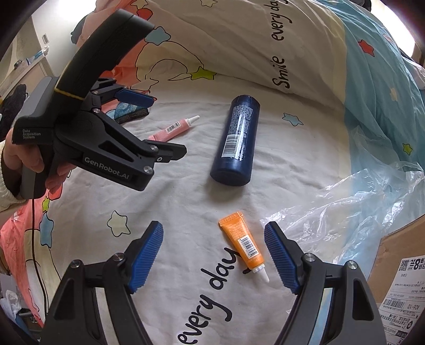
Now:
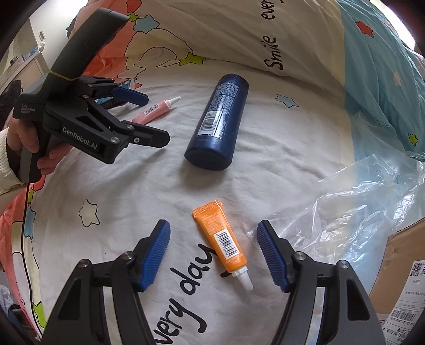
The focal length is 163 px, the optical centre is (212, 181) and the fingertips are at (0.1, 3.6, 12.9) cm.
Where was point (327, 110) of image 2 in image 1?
[328, 126]
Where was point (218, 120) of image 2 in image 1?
[238, 143]
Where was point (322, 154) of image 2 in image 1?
[323, 169]
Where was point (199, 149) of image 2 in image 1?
[224, 170]
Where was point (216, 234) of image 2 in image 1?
[240, 240]
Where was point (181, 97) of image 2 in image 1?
[199, 116]
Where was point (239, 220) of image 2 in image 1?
[257, 227]
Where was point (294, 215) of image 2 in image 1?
[301, 223]
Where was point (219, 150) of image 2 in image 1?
[241, 170]
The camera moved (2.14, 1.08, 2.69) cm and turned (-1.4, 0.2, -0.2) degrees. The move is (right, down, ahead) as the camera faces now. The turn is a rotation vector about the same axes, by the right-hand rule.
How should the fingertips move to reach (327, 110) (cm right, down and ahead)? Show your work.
Match in image 1: (328, 126)
Lens distortion: too large to triangulate
Depth by eye ≈ 18.8 cm
Right of the camera ≈ 17.7 cm
Down from the camera ≈ -11.1 cm
Offset = (right, down, depth) - fingertips = (17.7, -11.1, 18.8) - (0.1, 3.6, 12.9) = (17.6, -14.7, 5.9) cm
Is that point where the fingertips would close? no
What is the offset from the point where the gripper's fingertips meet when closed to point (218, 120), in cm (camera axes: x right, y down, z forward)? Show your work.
Match in image 1: (238, 143)
Lens distortion: small
With the camera's turn undone = (238, 143) rotated by (1.4, -0.2, 0.2) degrees = (238, 139)
Shift in x = 238 - 218 = 20 px
Pixels from centre = 238 - 212 = 26 px
Depth = (focal length × move right - pixels from centre × move ahead) / shift = (163 × 2.14 - 26 × 2.69) / 20 = (348.82 - 69.94) / 20 = 278.88 / 20 = 13.9 cm
Right of the camera ≈ 0.5 cm
Down from the camera ≈ -5.5 cm
Offset = (right, down, depth) - fingertips = (0.5, -5.5, 13.9) - (0.1, 3.6, 12.9) = (0.4, -9.1, 1.0) cm
Is that point where the fingertips would close? no
